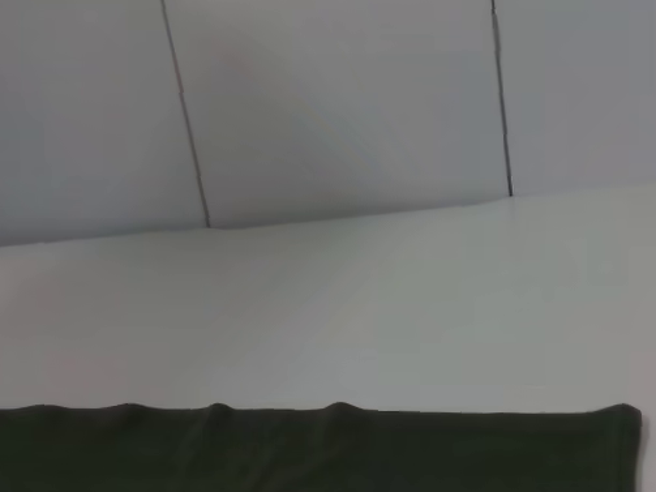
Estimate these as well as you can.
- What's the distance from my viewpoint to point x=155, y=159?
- 103.2 cm
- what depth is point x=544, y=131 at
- 87.3 cm
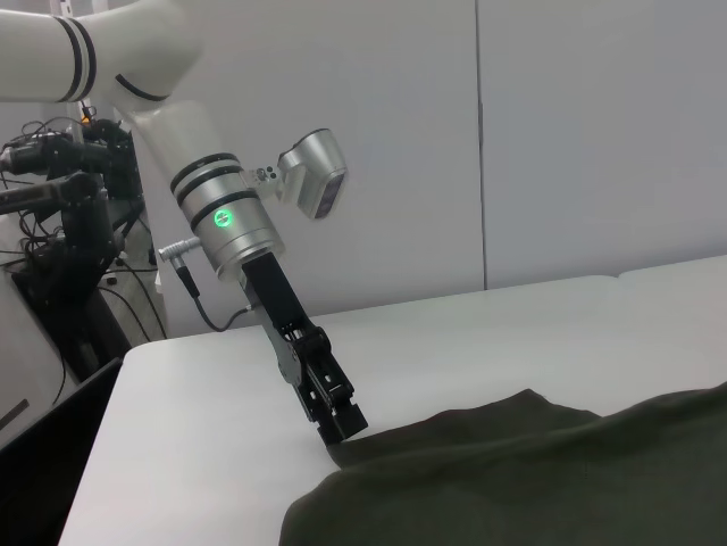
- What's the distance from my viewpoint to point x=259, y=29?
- 76.4 cm
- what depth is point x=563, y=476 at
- 46.4 cm
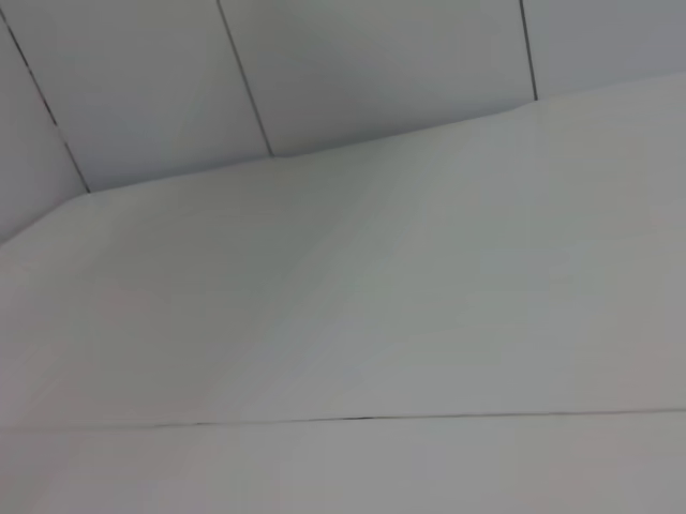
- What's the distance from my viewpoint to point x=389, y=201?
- 69.1 cm
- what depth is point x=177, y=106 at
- 99.5 cm
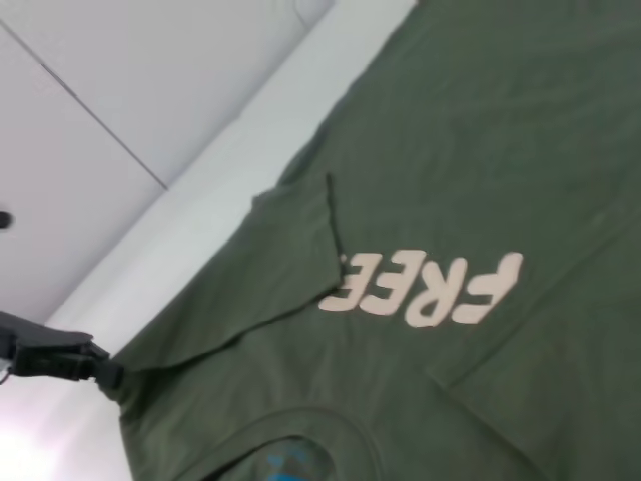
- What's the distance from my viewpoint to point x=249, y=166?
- 76.4 cm
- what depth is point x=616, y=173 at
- 34.7 cm
